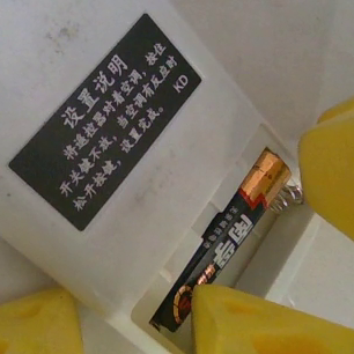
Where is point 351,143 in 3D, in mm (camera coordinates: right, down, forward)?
(27, -5, 75)

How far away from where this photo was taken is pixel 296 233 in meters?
0.11

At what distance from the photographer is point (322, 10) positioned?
0.13 meters

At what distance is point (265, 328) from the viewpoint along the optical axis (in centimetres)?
7.5

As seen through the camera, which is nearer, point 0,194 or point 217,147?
point 0,194

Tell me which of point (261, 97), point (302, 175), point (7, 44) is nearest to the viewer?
point (7, 44)

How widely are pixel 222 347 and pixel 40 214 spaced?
35 mm

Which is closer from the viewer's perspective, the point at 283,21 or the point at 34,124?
the point at 34,124

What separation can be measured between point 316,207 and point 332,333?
0.074ft

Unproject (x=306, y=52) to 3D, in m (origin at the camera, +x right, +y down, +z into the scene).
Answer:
(0.036, -0.035, 0.128)

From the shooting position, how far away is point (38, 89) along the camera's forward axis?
71mm

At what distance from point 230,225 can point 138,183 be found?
24 millimetres

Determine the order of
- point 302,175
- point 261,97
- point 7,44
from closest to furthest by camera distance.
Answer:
point 7,44, point 302,175, point 261,97

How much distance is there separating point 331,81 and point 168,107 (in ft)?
0.23

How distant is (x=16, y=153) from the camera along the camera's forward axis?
0.07 metres

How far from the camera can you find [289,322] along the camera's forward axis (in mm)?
77

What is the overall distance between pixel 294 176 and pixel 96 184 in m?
0.05

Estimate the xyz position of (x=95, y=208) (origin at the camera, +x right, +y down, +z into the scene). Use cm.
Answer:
(-1.4, 0.5, 7.7)

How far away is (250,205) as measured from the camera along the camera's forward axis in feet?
0.32

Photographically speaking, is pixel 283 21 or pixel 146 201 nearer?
pixel 146 201

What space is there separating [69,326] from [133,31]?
2.28 inches

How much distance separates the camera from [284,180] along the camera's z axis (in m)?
0.10

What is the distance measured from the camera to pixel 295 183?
0.361 feet
